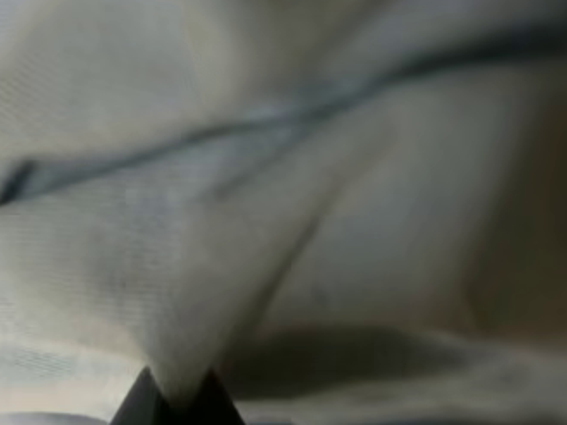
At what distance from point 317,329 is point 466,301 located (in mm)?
26

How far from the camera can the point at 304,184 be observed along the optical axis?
0.099 m

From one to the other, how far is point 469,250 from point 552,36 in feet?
0.110

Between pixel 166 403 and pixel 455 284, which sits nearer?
pixel 166 403

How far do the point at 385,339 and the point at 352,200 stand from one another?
0.087 feet

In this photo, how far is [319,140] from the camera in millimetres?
96

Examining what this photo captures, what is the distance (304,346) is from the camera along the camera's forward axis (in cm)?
11.1

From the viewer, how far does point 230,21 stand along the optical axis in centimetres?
9.0

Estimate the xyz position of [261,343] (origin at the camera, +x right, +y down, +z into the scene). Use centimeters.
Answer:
(-0.5, 2.6, 11.2)

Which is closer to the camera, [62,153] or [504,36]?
[504,36]

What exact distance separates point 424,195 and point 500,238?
0.042 feet

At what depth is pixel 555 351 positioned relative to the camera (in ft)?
0.326

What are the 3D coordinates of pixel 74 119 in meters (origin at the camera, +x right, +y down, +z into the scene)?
(-0.041, -0.018, 0.105)

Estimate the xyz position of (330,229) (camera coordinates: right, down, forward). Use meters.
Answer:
(0.008, 0.003, 0.103)

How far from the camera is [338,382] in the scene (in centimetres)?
11.1

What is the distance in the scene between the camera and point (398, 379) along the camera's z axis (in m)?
0.109

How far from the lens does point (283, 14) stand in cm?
8.8

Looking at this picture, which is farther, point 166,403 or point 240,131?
point 240,131

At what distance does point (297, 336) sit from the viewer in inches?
4.36

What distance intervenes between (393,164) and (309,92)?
18 mm
